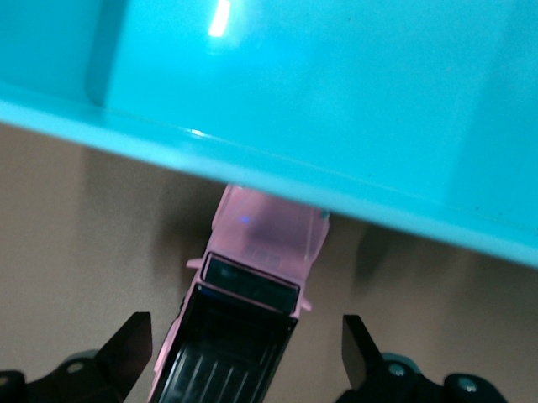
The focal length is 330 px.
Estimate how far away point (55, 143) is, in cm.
16.3
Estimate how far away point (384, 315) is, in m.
0.180
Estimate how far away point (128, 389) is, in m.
0.126
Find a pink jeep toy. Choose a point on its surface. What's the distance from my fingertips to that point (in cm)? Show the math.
Where the fingertips would meet: at (249, 321), depth ≈ 16.4 cm
Pink jeep toy: at (221, 353), depth ≈ 12.8 cm
Forward = object depth - fingertip depth = 12.8 - 16.4 = -3.6 cm
Right of the fingertips ≈ -0.9 cm
Down from the fingertips ≈ 0.0 cm
Distance = √(forward² + right² + down²) = √((-3.6)² + (-0.9)² + 0.0²) = 3.7 cm
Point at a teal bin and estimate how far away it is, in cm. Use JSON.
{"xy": [385, 112], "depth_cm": 16.8}
